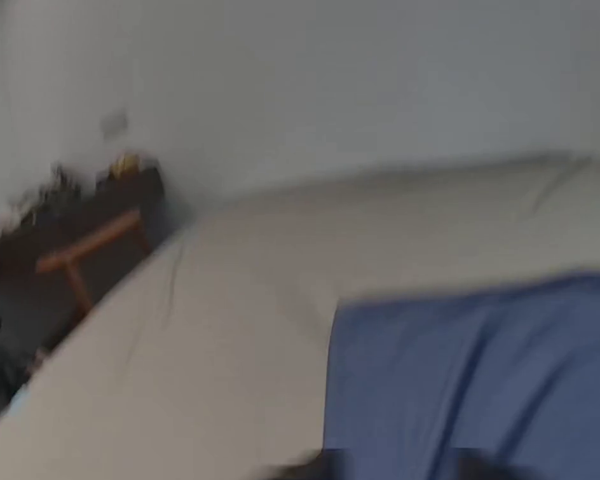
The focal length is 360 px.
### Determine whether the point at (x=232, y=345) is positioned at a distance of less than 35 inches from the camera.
yes

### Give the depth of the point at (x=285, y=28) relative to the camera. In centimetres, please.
124.9 centimetres

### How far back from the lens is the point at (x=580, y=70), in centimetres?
100.4 centimetres

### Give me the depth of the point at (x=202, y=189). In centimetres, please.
158.7 centimetres

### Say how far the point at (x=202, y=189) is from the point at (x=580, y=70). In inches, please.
63.9 inches

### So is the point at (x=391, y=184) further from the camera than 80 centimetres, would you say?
yes

